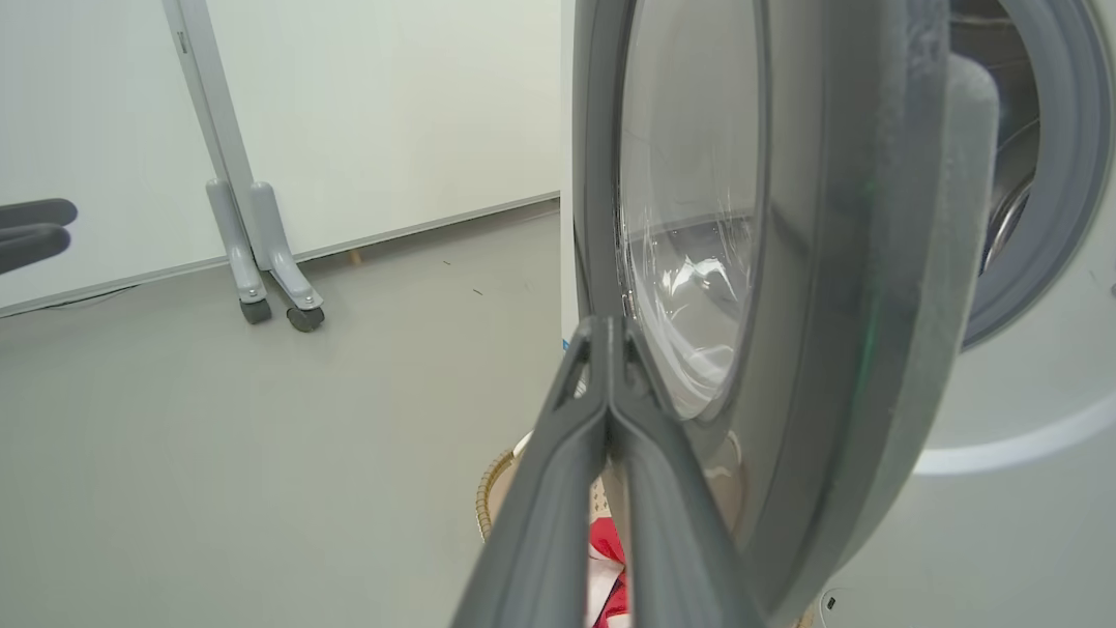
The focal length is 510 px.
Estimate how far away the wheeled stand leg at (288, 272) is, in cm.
98.0
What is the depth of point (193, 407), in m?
0.867
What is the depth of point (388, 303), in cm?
120.4
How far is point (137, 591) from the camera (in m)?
0.571
